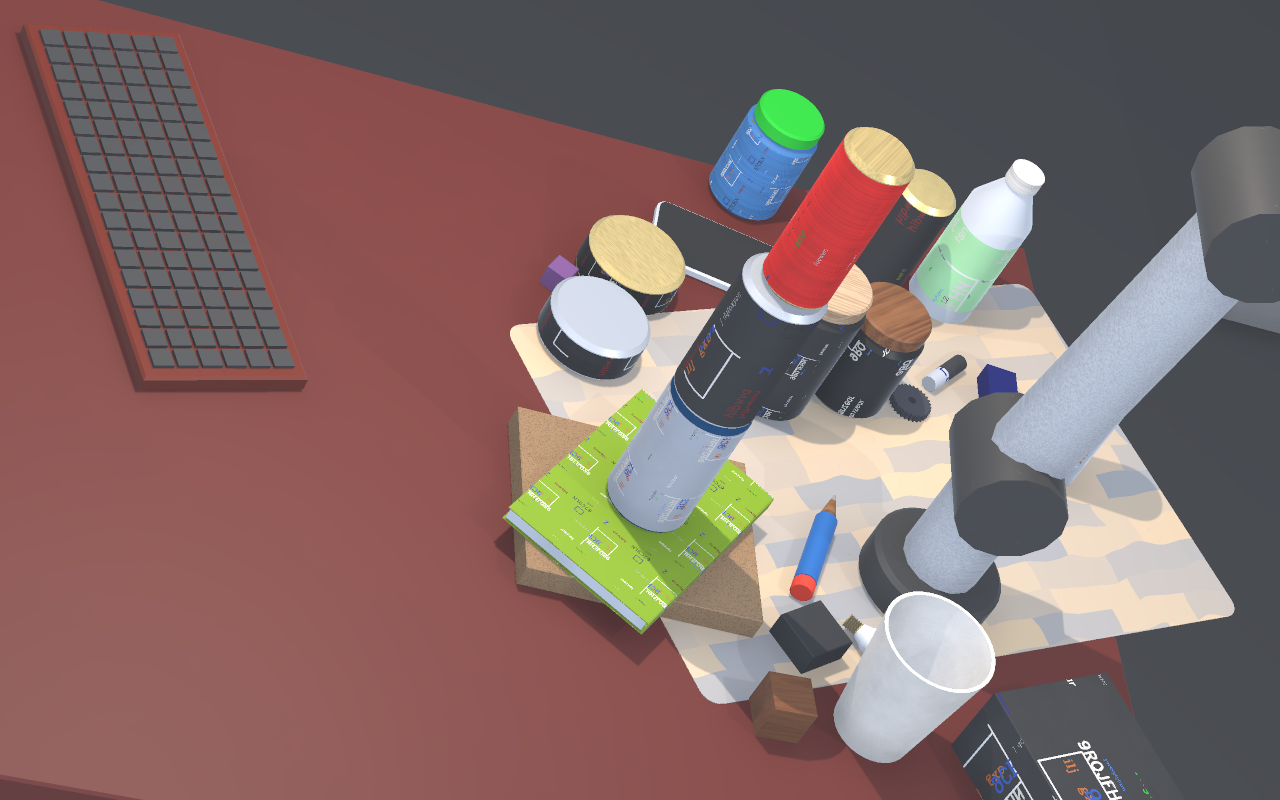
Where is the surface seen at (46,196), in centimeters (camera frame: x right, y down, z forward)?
(-44.0, -15.1, 237.4)

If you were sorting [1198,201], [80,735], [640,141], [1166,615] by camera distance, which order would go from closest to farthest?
[80,735], [1198,201], [1166,615], [640,141]

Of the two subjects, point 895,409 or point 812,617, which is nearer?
point 812,617

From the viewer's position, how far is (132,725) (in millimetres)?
2089

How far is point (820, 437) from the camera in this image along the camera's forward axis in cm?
256.3

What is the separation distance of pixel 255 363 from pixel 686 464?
0.32 m

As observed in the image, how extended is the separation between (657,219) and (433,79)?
4.072 ft

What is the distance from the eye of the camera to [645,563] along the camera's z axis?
2336 mm

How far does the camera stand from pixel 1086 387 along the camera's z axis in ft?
7.54

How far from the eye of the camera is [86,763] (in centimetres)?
205.3

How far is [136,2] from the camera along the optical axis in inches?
145.61

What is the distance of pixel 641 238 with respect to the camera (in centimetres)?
257.5

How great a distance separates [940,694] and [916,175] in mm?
521

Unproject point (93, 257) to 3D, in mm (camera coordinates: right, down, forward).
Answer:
(-402, -105, 2353)

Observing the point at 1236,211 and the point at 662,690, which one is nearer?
the point at 1236,211

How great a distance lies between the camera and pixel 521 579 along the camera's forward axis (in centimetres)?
231.2

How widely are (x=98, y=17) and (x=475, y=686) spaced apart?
661mm
